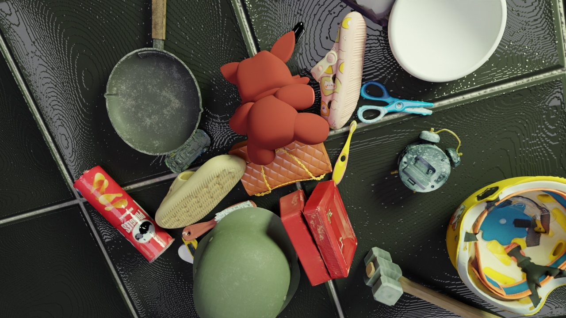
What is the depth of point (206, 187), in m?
0.76
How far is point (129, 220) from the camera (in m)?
0.83
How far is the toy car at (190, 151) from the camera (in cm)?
82.0
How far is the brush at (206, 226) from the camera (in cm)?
84.1
